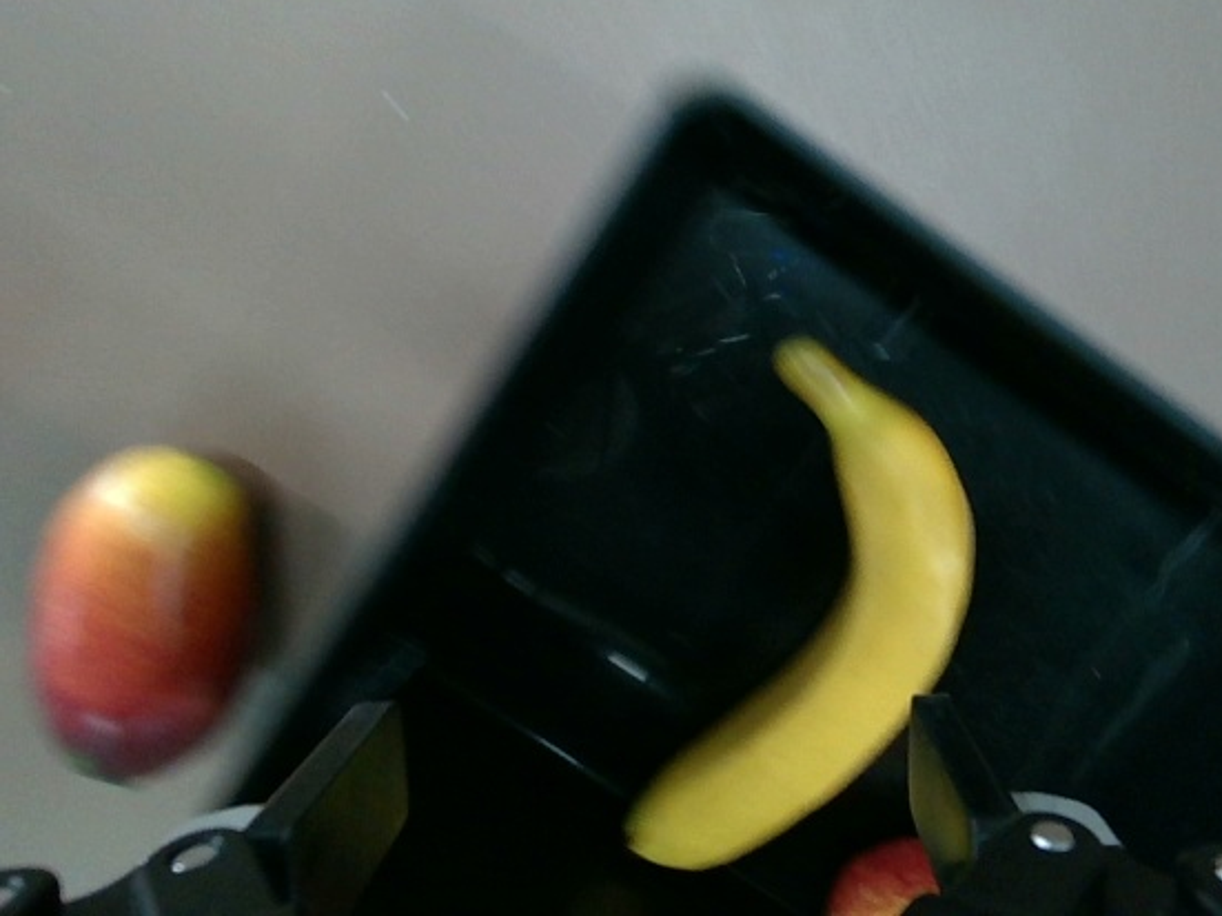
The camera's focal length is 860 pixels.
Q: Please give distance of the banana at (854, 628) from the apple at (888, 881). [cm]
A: ~10.6 cm
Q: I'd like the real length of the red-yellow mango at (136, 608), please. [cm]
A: ~11.5 cm
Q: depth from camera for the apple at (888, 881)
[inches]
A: ~12.0 in
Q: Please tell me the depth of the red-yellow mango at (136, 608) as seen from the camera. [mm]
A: ~281 mm
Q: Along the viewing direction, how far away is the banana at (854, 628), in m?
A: ~0.275 m
